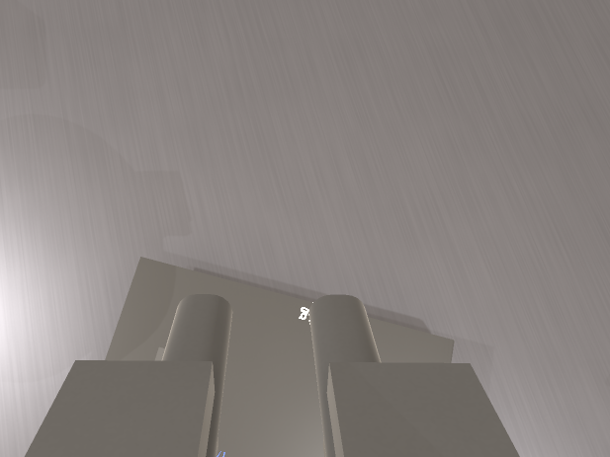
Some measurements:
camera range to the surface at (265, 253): 23.6 cm
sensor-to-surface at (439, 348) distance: 21.2 cm
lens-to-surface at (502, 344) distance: 23.7 cm
